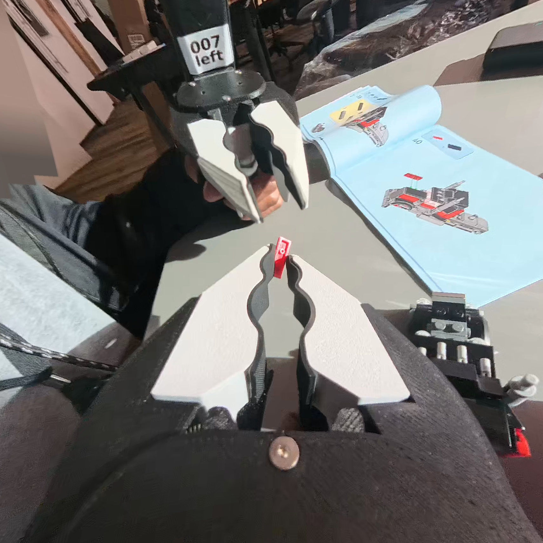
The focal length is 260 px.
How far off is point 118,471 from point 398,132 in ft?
1.089

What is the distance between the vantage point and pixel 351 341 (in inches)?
3.09

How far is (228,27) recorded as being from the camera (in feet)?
0.653

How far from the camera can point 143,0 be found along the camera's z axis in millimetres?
1890

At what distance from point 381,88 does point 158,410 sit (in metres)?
0.472

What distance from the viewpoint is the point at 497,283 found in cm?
16.3

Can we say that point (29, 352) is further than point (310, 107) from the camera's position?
No

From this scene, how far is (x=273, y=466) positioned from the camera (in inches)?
1.91

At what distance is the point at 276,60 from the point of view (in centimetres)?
331.2

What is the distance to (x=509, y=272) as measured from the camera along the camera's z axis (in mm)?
165

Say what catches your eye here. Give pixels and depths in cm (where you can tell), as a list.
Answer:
- truck [458,357]: 11.3 cm
- small red lego plate [282,250]

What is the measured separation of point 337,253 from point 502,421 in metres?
0.160

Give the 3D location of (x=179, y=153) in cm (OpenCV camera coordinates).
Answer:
(-10.3, -13.4, 30.4)

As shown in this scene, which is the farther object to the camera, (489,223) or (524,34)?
(524,34)

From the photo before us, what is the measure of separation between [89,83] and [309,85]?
4.721 feet

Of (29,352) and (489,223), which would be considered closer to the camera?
(489,223)

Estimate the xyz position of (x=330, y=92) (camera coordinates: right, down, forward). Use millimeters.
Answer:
(100, -293, 424)

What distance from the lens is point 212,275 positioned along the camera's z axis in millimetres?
275
